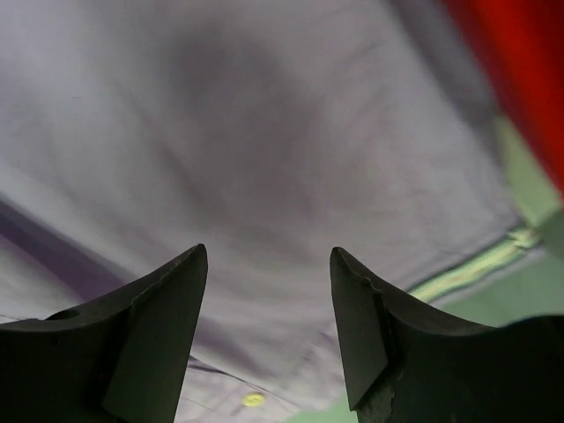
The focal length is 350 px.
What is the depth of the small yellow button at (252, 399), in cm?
27.0
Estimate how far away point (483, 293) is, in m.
0.24
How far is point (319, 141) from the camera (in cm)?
16.2
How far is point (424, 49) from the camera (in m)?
0.15
